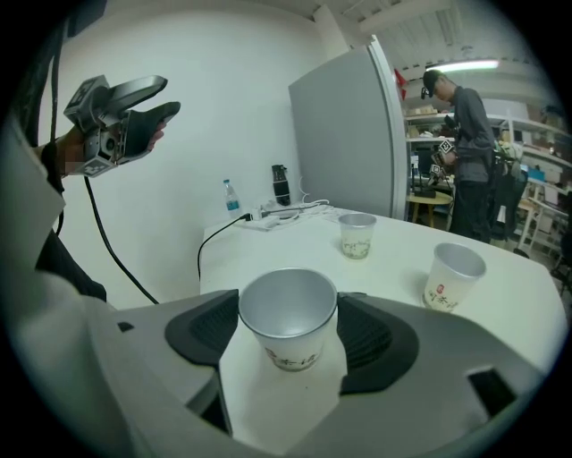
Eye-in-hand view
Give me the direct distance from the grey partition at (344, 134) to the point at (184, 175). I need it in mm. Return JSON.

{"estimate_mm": 806}

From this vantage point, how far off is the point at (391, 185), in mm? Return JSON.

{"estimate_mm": 451}

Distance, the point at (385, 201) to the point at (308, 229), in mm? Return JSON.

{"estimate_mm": 368}

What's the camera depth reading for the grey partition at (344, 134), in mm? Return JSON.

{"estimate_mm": 516}

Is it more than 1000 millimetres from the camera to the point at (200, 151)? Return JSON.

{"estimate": false}

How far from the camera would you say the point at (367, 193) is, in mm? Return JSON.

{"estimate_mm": 546}

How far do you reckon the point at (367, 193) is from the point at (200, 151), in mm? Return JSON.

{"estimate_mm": 852}

